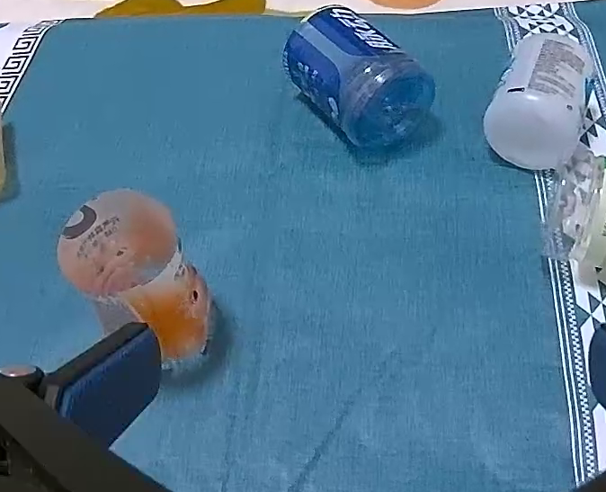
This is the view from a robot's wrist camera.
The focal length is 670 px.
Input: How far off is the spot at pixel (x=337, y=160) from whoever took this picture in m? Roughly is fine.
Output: About 0.41 m
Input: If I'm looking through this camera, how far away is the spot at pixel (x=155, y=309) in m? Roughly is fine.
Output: About 0.29 m
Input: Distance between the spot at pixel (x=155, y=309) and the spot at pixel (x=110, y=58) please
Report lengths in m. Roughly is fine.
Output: About 0.28 m
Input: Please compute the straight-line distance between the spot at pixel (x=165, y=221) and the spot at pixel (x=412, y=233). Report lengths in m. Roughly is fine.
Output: About 0.15 m
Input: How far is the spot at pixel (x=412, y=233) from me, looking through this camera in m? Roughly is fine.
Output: About 0.38 m
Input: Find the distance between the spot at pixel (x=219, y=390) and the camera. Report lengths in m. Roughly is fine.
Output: About 0.33 m
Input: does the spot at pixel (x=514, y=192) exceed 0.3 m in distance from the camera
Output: Yes
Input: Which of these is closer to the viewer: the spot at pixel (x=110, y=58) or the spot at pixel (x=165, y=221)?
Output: The spot at pixel (x=165, y=221)
